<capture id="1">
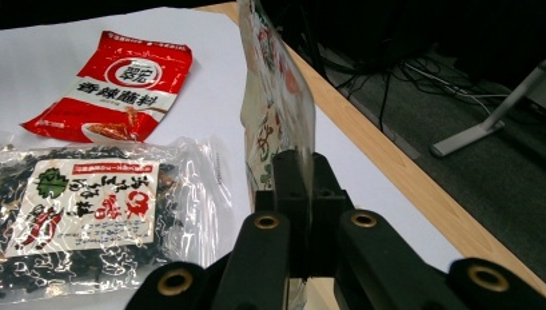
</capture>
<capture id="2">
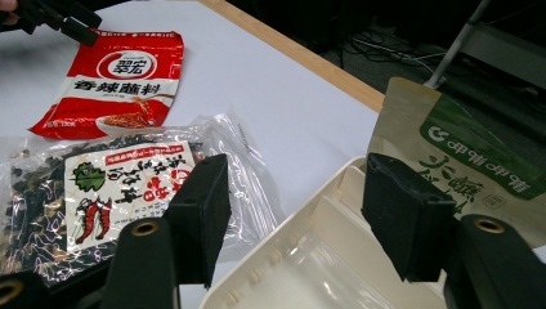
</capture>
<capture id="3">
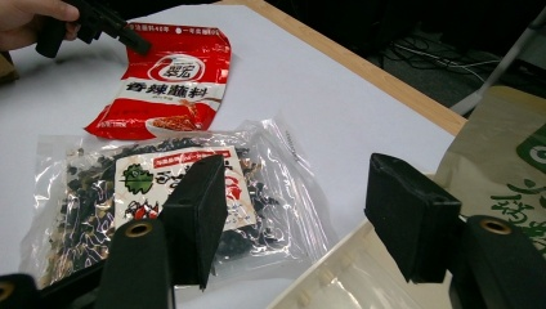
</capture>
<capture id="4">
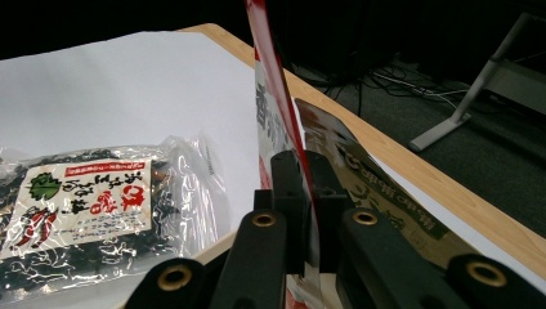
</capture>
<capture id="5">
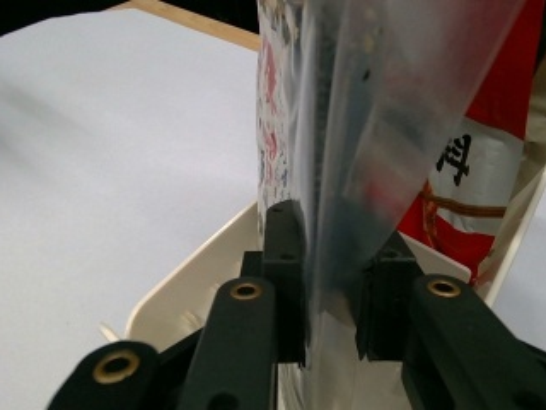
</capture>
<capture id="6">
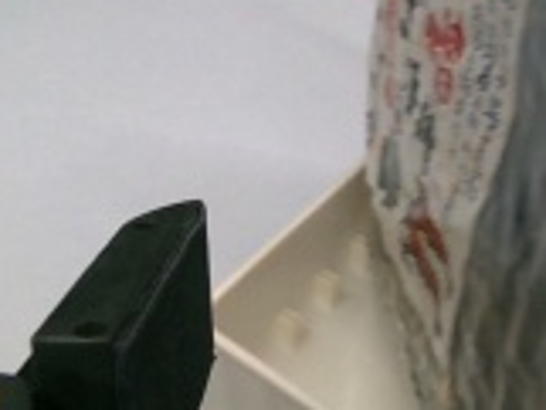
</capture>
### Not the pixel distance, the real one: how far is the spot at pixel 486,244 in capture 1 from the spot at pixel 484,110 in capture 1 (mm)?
1625 millimeters.

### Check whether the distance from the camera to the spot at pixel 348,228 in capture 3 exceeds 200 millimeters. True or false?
True.

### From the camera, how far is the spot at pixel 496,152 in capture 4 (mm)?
1424 millimeters.

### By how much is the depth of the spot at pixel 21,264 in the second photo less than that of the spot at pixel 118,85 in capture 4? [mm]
236 millimeters.

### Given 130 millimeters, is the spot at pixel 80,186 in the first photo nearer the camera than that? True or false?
False.

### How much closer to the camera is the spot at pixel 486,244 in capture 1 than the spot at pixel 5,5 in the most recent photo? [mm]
140 millimeters.

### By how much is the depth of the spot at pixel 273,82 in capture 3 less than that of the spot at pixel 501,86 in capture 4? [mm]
906 millimeters.

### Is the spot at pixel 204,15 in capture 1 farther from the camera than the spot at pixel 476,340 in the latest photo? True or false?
True.

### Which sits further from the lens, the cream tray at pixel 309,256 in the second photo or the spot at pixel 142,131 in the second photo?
The spot at pixel 142,131 in the second photo.

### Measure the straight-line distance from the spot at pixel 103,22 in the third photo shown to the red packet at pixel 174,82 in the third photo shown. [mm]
116 millimeters.

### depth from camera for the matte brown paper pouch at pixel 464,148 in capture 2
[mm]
176 millimeters.

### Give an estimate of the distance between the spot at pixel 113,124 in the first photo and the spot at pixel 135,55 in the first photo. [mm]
161 millimeters.

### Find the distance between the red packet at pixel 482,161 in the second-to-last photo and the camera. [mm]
150 millimeters.

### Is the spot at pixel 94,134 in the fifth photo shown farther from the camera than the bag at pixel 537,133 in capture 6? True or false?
True.

